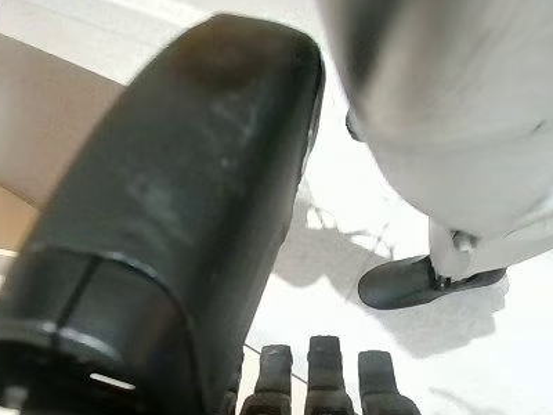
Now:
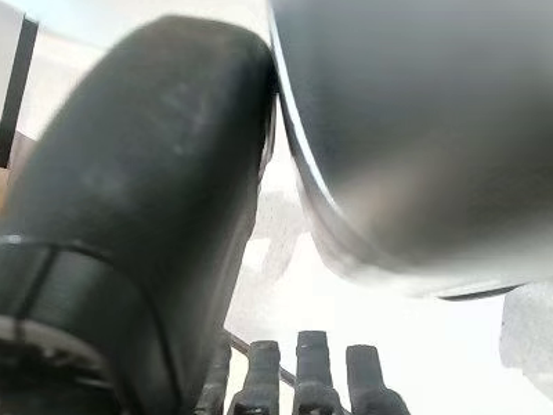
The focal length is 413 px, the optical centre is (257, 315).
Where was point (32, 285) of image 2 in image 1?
on the gripper
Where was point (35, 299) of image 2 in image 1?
on the gripper
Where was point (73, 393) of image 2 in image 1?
on the gripper
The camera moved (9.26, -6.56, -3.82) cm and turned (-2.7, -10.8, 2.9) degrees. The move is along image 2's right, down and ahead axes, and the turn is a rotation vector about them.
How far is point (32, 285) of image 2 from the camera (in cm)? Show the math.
Same point in image 1: it moves with the camera, so can't triangulate
Estimated depth ≈ 4.8 cm
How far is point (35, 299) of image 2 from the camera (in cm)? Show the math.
Same point in image 1: it moves with the camera, so can't triangulate
Estimated depth ≈ 4.7 cm
